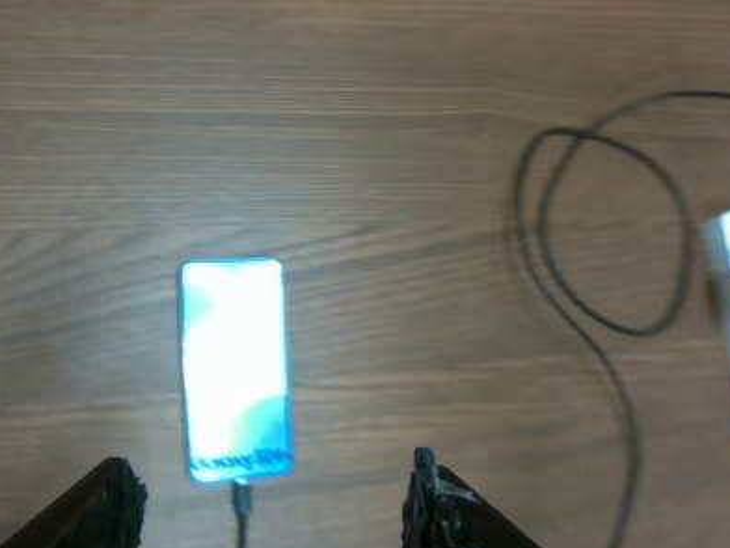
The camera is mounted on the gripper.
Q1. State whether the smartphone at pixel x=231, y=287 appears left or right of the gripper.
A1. left

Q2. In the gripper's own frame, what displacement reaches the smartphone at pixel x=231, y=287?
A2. 3.6 cm left, then 13.3 cm down, then 33.0 cm forward

